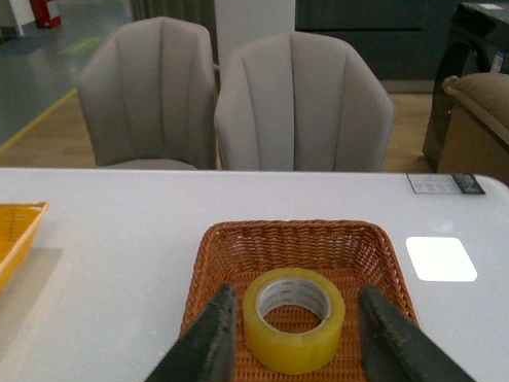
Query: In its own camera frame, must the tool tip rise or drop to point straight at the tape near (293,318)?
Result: down
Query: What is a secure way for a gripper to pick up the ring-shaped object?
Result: Grip its outer sides gently.
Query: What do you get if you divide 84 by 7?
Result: Dividing 84 by 7 gives 12.
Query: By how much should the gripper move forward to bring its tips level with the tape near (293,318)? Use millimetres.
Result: 280
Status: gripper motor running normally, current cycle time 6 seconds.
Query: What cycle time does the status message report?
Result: The reported cycle time is 6 seconds.
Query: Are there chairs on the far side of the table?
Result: Yes, there are chairs behind the table.
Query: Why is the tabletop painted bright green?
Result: It isn't green; it's white.
